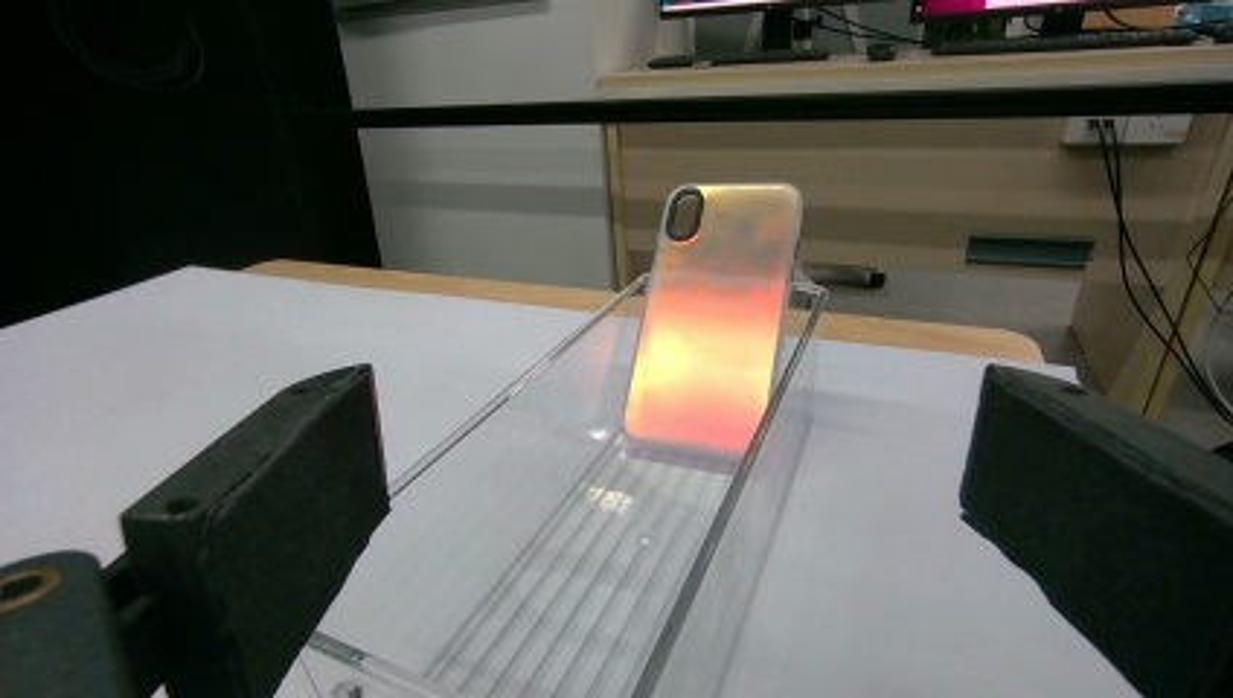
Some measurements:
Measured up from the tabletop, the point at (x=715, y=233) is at 9.4 centimetres.
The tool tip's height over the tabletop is 13.0 centimetres.
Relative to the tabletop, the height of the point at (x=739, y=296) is 6.8 centimetres.
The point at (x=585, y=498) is 0.0 centimetres above the tabletop.
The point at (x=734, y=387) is 3.1 centimetres above the tabletop.
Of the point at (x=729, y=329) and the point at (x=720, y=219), the point at (x=720, y=219) is higher.
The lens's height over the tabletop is 18.5 centimetres.
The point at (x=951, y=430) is 0.0 centimetres above the tabletop.
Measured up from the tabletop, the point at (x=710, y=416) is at 1.8 centimetres.
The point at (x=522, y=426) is 5.4 centimetres above the tabletop.
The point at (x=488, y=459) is 5.3 centimetres above the tabletop.
